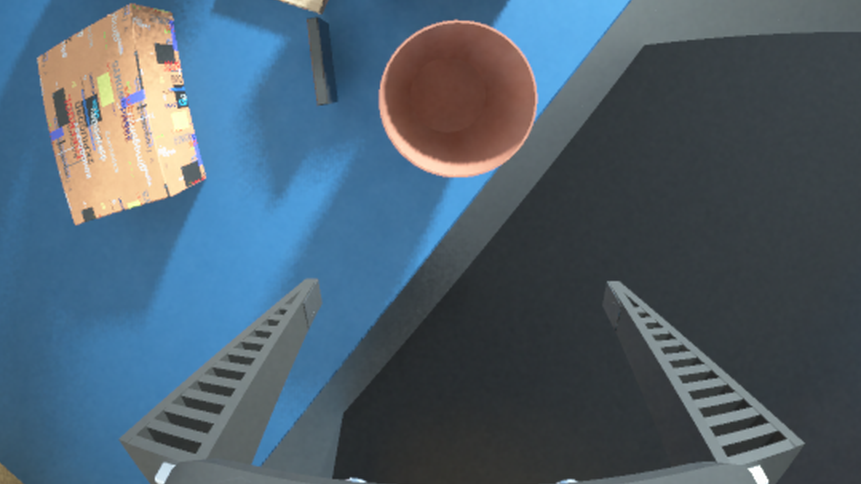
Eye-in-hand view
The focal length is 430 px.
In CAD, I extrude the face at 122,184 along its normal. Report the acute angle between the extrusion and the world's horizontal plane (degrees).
90°
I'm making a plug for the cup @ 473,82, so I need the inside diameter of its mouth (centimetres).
7.0 cm
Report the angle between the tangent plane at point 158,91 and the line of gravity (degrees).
0°
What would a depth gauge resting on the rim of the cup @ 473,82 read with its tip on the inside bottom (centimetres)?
7.8 cm
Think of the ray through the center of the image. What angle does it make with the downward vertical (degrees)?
21°
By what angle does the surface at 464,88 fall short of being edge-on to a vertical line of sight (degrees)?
90°
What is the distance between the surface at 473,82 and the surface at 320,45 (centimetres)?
9.7 cm
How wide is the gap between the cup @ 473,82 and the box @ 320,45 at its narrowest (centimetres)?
3.9 cm
